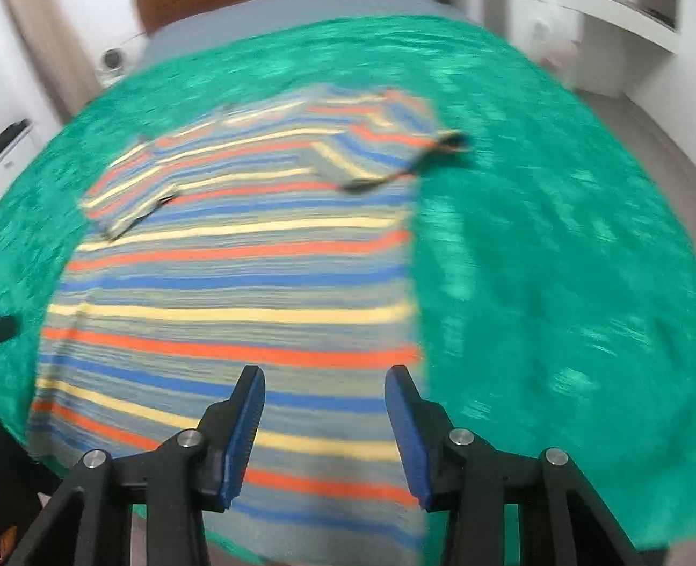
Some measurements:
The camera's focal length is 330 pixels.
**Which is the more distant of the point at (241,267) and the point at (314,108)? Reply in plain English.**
I'd go with the point at (314,108).

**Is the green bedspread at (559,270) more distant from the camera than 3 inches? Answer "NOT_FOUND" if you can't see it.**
yep

